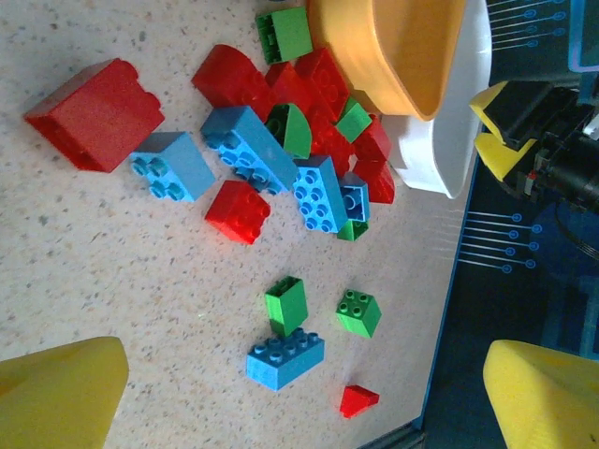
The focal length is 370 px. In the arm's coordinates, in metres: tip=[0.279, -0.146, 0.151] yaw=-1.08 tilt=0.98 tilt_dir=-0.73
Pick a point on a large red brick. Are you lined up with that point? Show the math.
Large red brick: at (96, 114)
Where the gripper would land if it went straight down: (70, 262)
Offset right in the image ≈ 0.004 m
Offset up in the image ≈ 0.068 m
Image right, in the arm's axes = (cos(yaw), sin(yaw)) = (cos(-1.08), sin(-1.08)) = (0.471, -0.882)
Image up, in the arm's axes = (-sin(yaw), cos(yaw)) = (0.882, 0.471)
Move = offset right × image right + offset up × image up = 0.004 × (0.471, -0.882) + 0.068 × (0.882, 0.471) = (0.062, 0.029) m
Target = tip + move = (0.279, -0.146) + (0.062, 0.029) = (0.341, -0.117) m
Distance to move = √(0.062² + 0.029²) = 0.068 m
Lined up (within 0.02 m)? 0.068 ≥ 0.02, so no
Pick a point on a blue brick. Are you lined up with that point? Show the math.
Blue brick: at (285, 357)
Where the gripper would land if it went straight down: (70, 262)
Offset right in the image ≈ 0.129 m
Offset up in the image ≈ -0.102 m
Image right, in the arm's axes = (cos(yaw), sin(yaw)) = (cos(-1.08), sin(-1.08)) = (0.471, -0.882)
Image up, in the arm's axes = (-sin(yaw), cos(yaw)) = (0.882, 0.471)
Move = offset right × image right + offset up × image up = 0.129 × (0.471, -0.882) + (-0.102) × (0.882, 0.471) = (-0.029, -0.162) m
Target = tip + move = (0.279, -0.146) + (-0.029, -0.162) = (0.250, -0.308) m
Distance to move = √((-0.029)² + (-0.162)²) = 0.165 m
Lined up (within 0.02 m)? 0.165 ≥ 0.02, so no
